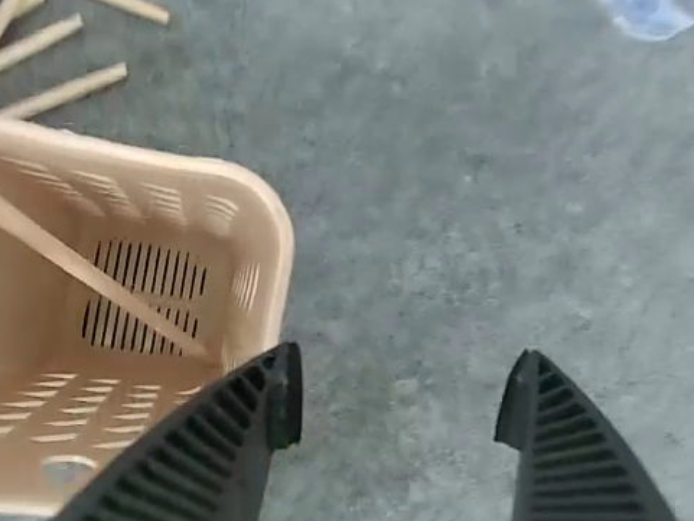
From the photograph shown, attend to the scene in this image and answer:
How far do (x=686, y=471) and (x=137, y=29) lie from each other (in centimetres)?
34.3

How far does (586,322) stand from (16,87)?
0.286m

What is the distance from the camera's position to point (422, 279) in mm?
311

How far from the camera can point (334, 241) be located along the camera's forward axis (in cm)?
30.4

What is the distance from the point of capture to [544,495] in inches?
3.63

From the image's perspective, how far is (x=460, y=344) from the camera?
31.3cm

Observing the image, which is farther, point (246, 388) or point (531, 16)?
point (531, 16)

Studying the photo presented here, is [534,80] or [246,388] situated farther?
[534,80]

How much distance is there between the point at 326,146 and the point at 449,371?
122 mm

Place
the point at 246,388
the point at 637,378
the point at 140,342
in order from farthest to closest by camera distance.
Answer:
1. the point at 637,378
2. the point at 140,342
3. the point at 246,388

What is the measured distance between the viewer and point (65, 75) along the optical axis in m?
0.287

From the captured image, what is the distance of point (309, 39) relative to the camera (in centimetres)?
31.0

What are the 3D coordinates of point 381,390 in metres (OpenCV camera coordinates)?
(0.016, 0.061, 0.303)

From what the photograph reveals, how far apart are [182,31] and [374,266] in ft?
0.454

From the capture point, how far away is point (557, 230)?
1.076ft

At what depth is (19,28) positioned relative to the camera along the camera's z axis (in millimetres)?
285

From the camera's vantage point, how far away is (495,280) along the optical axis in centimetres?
31.9

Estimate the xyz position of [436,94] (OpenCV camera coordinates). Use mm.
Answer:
(44, -82, 321)

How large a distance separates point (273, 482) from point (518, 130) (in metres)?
0.207

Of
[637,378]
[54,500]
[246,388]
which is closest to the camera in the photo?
[246,388]

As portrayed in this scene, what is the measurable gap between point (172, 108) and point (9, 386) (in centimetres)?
13.8

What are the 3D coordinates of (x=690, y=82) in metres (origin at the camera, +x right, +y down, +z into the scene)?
(0.185, -0.096, 0.351)

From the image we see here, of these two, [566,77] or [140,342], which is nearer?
[140,342]
